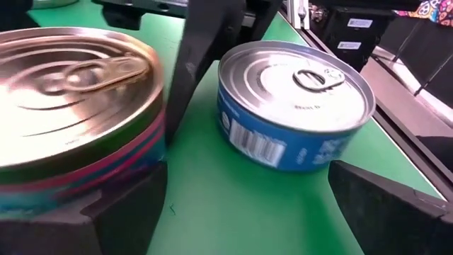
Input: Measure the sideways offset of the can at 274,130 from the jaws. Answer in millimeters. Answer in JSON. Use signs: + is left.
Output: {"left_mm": -10}
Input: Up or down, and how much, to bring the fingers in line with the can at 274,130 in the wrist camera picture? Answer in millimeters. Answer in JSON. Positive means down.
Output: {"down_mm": -21}
